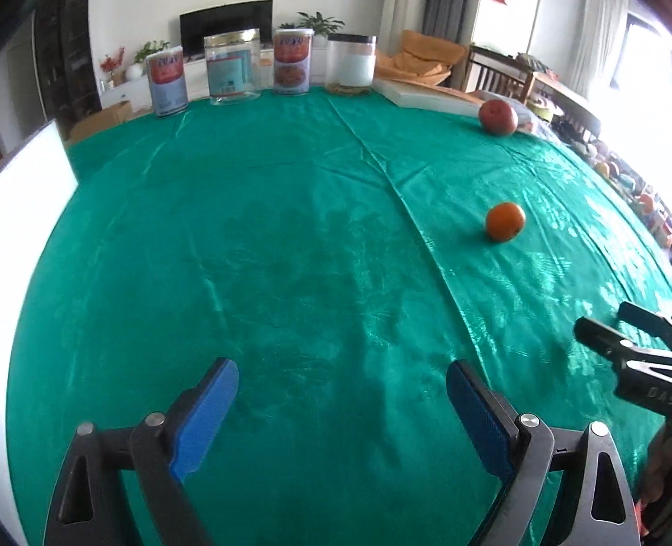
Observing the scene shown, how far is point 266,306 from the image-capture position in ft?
0.47

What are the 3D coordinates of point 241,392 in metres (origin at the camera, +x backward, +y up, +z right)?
(-0.114, -0.054, -0.043)

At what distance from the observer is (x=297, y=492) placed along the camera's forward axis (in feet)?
0.29

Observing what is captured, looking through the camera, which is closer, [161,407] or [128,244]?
[161,407]

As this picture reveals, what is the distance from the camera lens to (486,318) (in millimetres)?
147

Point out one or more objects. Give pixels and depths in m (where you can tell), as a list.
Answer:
- glass jar (232, 66)
- white board (23, 202)
- white-filled jar (351, 62): 0.359 m

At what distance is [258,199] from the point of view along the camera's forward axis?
7.94 inches

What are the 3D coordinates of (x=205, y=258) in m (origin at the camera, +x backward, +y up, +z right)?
(-0.161, 0.009, -0.082)

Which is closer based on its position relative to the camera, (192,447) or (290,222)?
(192,447)

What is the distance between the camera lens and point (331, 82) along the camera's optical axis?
1.320ft

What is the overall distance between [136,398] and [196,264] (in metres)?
0.09

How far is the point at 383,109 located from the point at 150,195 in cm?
34.2

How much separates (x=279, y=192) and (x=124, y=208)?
0.477 ft

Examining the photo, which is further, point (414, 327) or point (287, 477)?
point (414, 327)

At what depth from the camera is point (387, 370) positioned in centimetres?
12.5

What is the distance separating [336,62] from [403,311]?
0.43 meters

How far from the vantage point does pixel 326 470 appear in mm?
94

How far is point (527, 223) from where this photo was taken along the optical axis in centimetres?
21.6
